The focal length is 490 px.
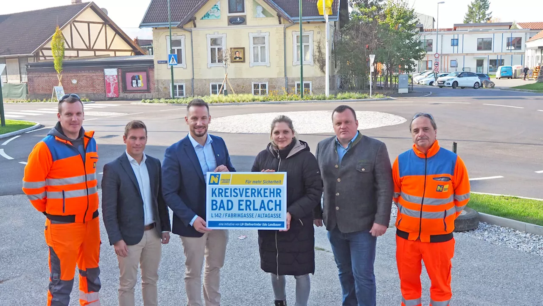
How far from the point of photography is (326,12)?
99.3 feet

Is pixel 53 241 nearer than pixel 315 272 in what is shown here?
Yes

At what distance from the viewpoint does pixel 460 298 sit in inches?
192

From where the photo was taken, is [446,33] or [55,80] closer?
[55,80]

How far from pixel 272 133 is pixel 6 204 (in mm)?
6581

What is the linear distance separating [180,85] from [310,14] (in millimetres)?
11042

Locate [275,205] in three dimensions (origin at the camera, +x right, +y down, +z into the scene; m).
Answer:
(0.03, 0.46, 4.39)

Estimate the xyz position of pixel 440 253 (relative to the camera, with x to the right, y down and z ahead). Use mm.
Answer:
(1415, 843, 4141)

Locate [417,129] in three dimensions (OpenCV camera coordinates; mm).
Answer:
(1236, -199, 4184)

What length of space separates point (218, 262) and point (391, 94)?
108 feet

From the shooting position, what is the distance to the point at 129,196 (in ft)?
14.2

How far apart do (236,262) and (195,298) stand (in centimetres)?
146

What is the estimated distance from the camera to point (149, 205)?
4.47 meters

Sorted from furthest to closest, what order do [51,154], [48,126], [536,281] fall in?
1. [48,126]
2. [536,281]
3. [51,154]

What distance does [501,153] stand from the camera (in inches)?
515

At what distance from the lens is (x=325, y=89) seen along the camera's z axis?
3434cm

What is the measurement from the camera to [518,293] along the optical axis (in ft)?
16.2

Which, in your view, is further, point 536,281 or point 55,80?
point 55,80

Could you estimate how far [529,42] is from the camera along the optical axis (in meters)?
66.4

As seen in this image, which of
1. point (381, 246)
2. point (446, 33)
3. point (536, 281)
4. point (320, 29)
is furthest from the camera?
point (446, 33)

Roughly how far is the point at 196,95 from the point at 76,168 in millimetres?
33148

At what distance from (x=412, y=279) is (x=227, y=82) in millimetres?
33493

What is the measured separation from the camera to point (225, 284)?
211 inches
